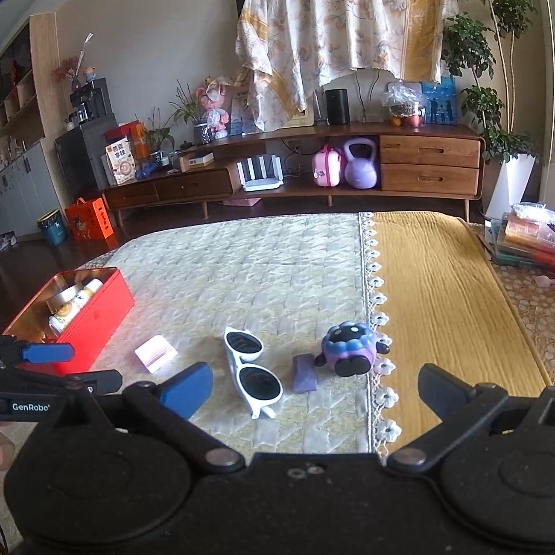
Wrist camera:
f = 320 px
Q: From the camera's view, does the yellow cloth near (450, 311) sit to the right or to the left of the red box near (104, 313)?
[A] right
[B] left
A: [A]
Q: left or right: which way does the red box near (104, 313) go to reach the purple toy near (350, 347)?
[A] right
[B] left
A: [A]
Q: Is the purple toy too wide for the robot's fingers, which open to 3 centimetres?
[A] Yes
[B] No
A: [A]
